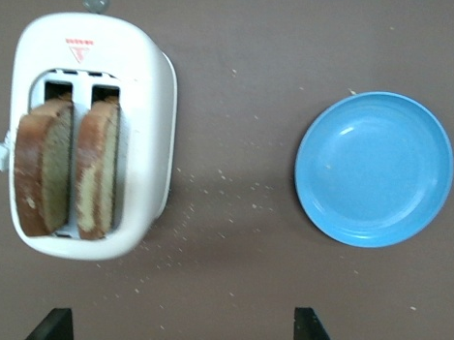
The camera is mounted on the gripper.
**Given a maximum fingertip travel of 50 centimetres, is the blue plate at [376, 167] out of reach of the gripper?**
nope

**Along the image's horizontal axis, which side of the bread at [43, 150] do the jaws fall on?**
right

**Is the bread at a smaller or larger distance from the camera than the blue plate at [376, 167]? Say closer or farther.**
closer

